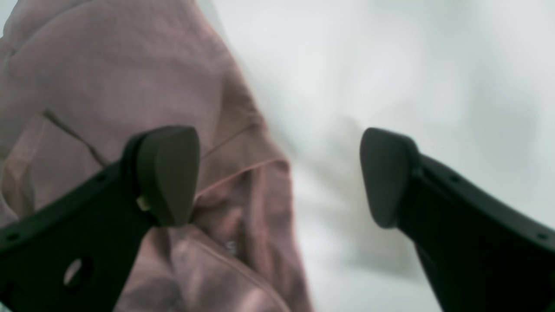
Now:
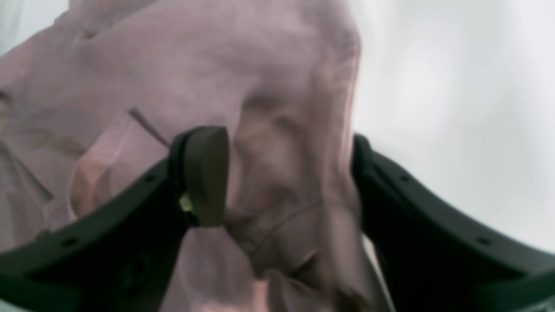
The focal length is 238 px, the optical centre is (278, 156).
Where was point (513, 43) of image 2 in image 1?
[315, 34]
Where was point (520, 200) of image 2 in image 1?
[328, 140]
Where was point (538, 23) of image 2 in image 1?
[328, 19]
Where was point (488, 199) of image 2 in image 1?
[310, 142]
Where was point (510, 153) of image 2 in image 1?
[319, 109]
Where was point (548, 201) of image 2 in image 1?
[344, 138]
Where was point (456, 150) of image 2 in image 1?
[288, 111]
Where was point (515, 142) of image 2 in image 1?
[321, 101]
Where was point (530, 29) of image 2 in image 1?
[324, 23]
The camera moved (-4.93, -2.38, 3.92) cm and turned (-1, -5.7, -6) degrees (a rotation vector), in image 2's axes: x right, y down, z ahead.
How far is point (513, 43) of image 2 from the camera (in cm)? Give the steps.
Match in image 1: (315, 34)
Lens distortion: small
With the camera's turn undone = (315, 34) rotated by (1, 5.7, 6) degrees = (353, 32)
Disparity in x = 353 − 513 = -160 px
Pixels from centre = 353 − 278 = 75 px
Depth = (focal length × move right − pixels from centre × move ahead) ÷ disparity = (238 × (-4.93) − 75 × 3.92) ÷ (-160) = (-1173.34 − 294) ÷ (-160) = -1467.34 ÷ (-160) = 9.2 cm
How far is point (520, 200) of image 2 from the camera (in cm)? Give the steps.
Match in image 1: (328, 140)
Lens distortion: small
With the camera's turn undone = (328, 140) rotated by (1, 5.7, 6) degrees = (355, 142)
Disparity in x = 355 − 520 = -165 px
Pixels from centre = 355 − 278 = 77 px
Depth = (focal length × move right − pixels from centre × move ahead) ÷ disparity = (238 × (-4.93) − 77 × 3.92) ÷ (-165) = (-1173.34 − 301.84) ÷ (-165) = -1475.18 ÷ (-165) = 8.9 cm
